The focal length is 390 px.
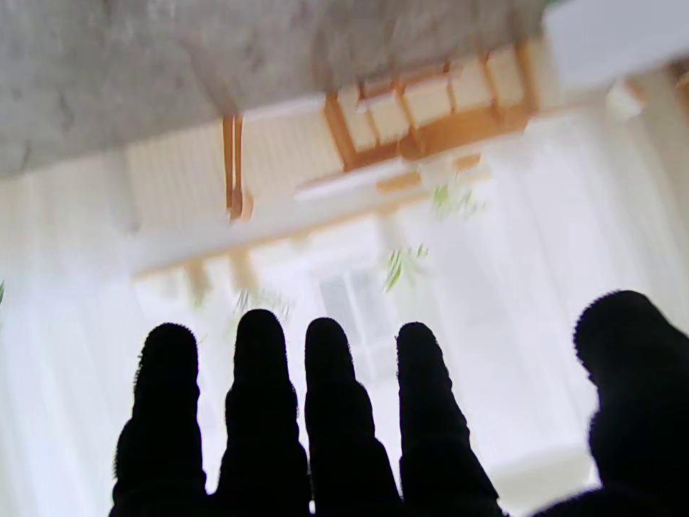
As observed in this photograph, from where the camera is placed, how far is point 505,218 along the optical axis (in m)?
0.51

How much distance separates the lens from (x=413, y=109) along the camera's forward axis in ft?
1.78

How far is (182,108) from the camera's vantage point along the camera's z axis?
444 mm

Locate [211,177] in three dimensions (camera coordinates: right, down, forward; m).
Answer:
(-0.172, -0.105, 0.522)

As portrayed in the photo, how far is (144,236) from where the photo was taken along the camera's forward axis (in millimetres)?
513

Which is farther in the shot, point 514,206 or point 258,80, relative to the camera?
point 514,206

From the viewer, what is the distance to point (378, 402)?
1.639 feet

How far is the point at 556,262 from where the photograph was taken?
1.639 ft

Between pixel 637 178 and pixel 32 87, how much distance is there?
66.7 cm

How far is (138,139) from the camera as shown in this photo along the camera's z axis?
20.07 inches

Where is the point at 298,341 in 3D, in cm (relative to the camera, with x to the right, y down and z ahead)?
(-5.9, 11.0, 52.1)

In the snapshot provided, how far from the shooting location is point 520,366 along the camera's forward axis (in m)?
0.49

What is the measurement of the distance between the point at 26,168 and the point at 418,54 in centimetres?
50.0

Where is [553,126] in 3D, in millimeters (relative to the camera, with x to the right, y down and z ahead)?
(287, -182, 521)

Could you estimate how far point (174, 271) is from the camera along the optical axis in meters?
0.51

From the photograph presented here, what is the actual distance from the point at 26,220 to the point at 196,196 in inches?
8.26

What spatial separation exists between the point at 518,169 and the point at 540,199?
5.1 cm

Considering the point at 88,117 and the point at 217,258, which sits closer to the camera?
the point at 88,117

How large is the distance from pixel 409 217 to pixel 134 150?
369mm

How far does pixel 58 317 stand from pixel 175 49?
0.37 metres

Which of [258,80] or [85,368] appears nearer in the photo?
[258,80]
